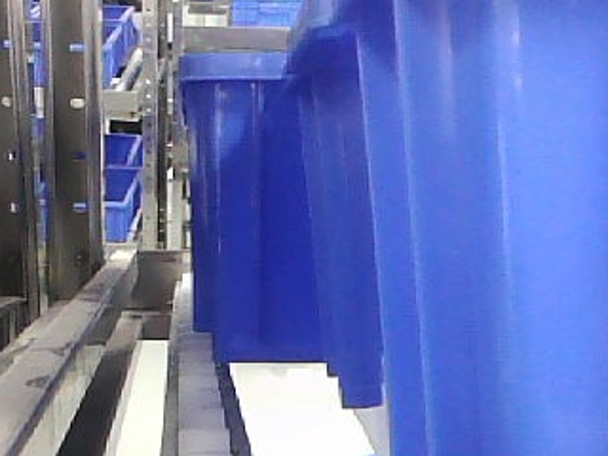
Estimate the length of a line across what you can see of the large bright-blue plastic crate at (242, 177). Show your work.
Physical size ~ 17.7 cm
Endpoints: (230, 54), (261, 359)
Size in the image = sqrt((261 - 230)**2 + (359 - 54)**2) = 307 px
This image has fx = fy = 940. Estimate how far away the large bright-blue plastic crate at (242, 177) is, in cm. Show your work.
Depth = focal length * physical size / size in the image = 940 * 17.7 / 307 = 54.2 cm
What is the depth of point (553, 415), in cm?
18.0
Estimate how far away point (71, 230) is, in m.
0.926
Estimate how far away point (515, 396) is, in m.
0.182
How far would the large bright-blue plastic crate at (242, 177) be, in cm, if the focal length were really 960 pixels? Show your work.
Depth = focal length * physical size / size in the image = 960 * 17.7 / 307 = 55.3 cm
